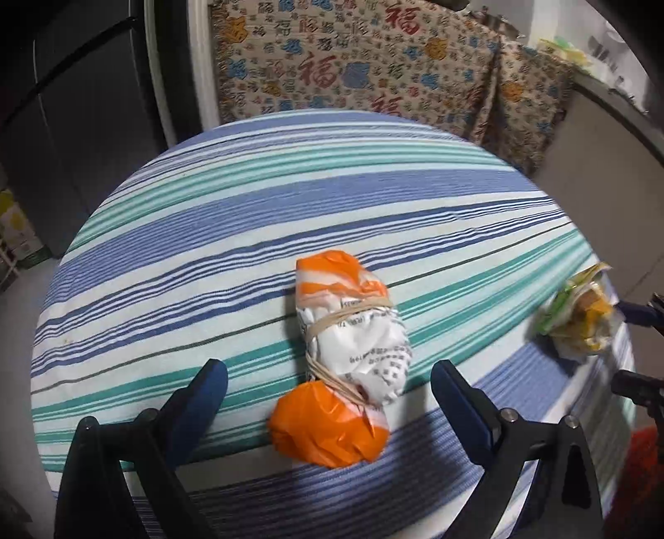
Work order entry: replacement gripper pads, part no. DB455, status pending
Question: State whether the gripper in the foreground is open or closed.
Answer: open

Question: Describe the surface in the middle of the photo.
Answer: a table with a striped cloth

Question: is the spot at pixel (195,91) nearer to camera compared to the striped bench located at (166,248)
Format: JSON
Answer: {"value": false}

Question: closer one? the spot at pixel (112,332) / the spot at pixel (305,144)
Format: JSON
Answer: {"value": "spot at pixel (112,332)"}

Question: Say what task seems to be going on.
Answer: picking up a wrapped package

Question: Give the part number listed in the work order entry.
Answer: DB455

